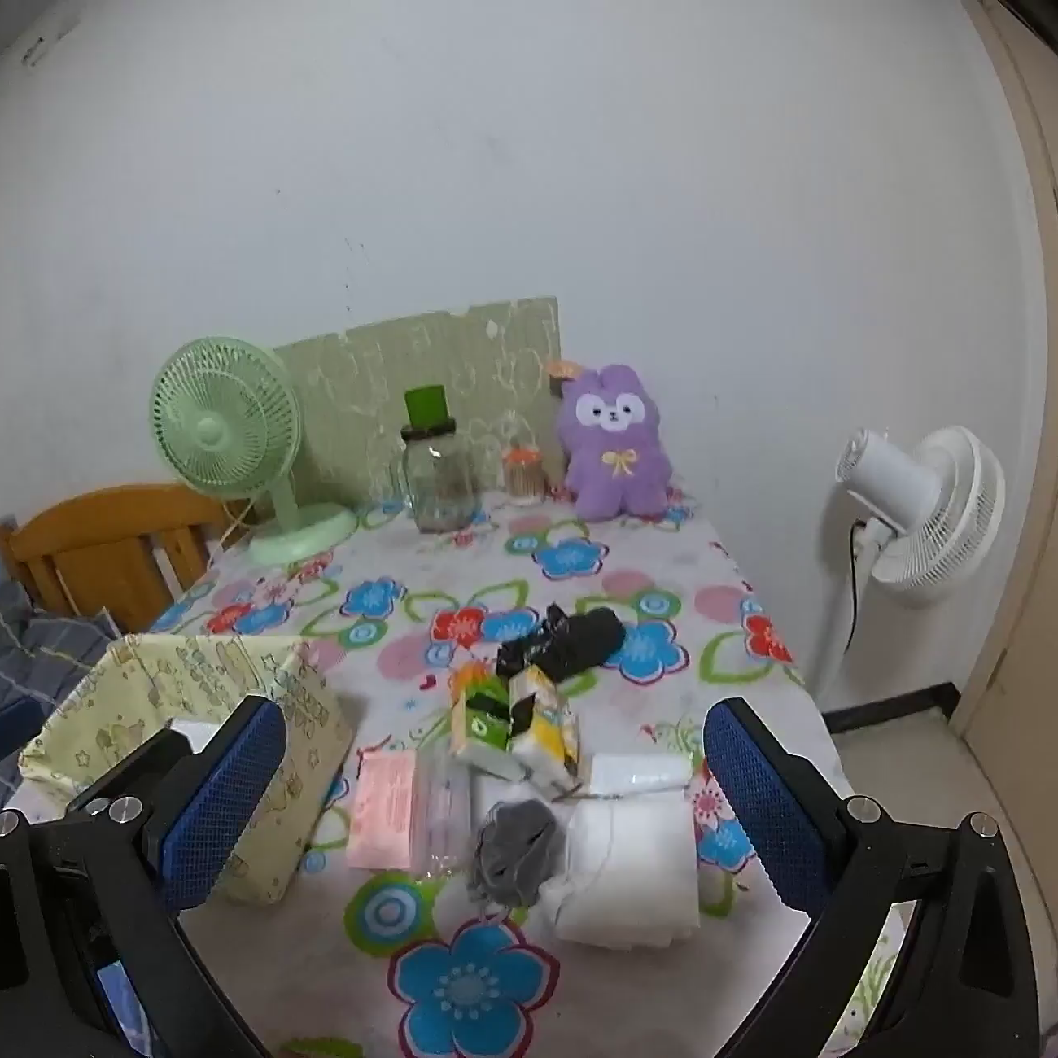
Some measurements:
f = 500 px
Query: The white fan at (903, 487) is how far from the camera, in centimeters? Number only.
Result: 52.1
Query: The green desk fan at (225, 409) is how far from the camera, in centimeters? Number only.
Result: 51.3
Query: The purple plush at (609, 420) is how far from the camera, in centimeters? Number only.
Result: 61.5
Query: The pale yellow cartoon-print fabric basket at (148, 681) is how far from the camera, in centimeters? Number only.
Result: 34.8
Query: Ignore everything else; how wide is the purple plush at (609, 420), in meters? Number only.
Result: 0.125
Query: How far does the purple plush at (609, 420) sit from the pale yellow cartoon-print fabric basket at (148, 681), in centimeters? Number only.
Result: 59.1
